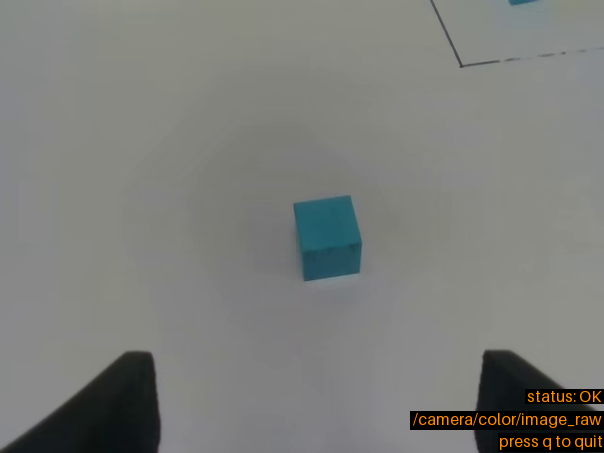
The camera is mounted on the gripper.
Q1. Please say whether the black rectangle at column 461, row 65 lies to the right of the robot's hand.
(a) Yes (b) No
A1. (a) Yes

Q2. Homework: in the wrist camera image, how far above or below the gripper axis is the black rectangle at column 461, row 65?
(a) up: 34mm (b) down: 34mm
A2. (a) up: 34mm

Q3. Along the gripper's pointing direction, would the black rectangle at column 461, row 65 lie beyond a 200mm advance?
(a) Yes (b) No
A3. (a) Yes

